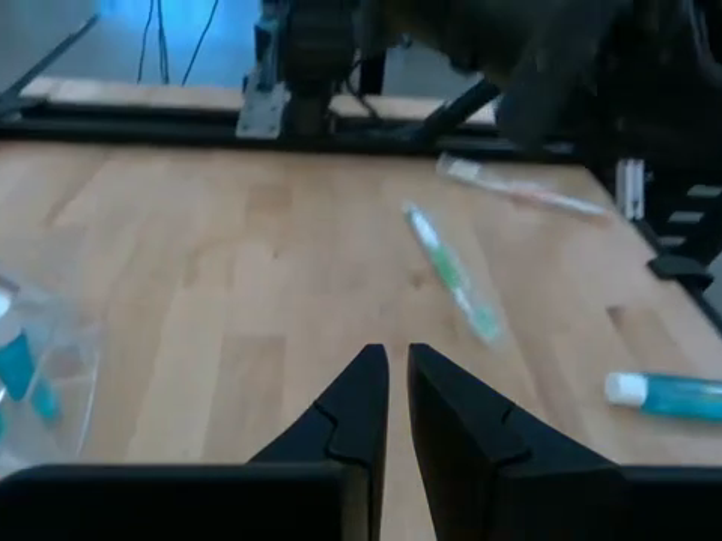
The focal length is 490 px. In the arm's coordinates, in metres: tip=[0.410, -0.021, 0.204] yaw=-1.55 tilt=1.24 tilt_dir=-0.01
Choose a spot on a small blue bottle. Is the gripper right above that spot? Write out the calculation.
Small blue bottle: pixel (664, 395)
Spot straight below the gripper: below the image
Gap right in the image ≈ 0.225 m
Gap up in the image ≈ 0.136 m
Image right, in the arm's axes = (cos(yaw), sin(yaw)) = (cos(-1.55), sin(-1.55)) = (0.021, -1.000)
Image up, in the arm's axes = (-sin(yaw), cos(yaw)) = (1.000, 0.021)
Move = gap right × image right + gap up × image up = 0.225 × (0.021, -1.000) + 0.136 × (1.000, 0.021) = (0.141, -0.222) m
Target = tip + move = (0.410, -0.021) + (0.141, -0.222) = (0.551, -0.243) m
Distance to move = √(0.141² + (-0.222)²) = 0.263 m
Lined up (within 0.02 m)? 0.263 ≥ 0.02, so no
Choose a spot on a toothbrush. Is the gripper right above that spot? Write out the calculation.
Toothbrush: pixel (483, 320)
Spot straight below the gripper: below the image
Gap right in the image ≈ 0.116 m
Gap up in the image ≈ 0.217 m
Image right, in the arm's axes = (cos(yaw), sin(yaw)) = (cos(-1.55), sin(-1.55)) = (0.021, -1.000)
Image up, in the arm's axes = (-sin(yaw), cos(yaw)) = (1.000, 0.021)
Move = gap right × image right + gap up × image up = 0.116 × (0.021, -1.000) + 0.217 × (1.000, 0.021) = (0.219, -0.111) m
Target = tip + move = (0.410, -0.021) + (0.219, -0.111) = (0.629, -0.132) m
Distance to move = √(0.219² + (-0.111)²) = 0.246 m
Lined up (within 0.02 m)? 0.246 ≥ 0.02, so no
